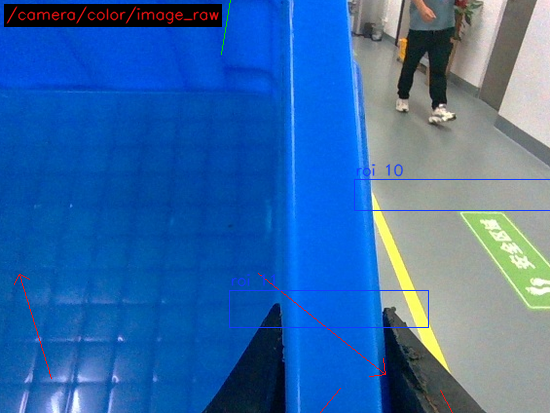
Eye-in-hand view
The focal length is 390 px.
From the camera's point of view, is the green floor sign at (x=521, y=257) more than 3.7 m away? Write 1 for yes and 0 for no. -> 0
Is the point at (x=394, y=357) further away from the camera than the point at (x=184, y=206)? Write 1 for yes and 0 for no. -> 0
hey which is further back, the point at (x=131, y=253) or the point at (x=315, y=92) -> The point at (x=131, y=253), by depth.
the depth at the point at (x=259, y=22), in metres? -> The point at (x=259, y=22) sits about 0.221 m away.
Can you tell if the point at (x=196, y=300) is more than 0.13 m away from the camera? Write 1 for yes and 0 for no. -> 1
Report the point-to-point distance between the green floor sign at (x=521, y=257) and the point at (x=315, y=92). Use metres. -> Somewhere around 2.144 m.
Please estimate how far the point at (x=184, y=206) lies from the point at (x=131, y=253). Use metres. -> About 0.042 m.
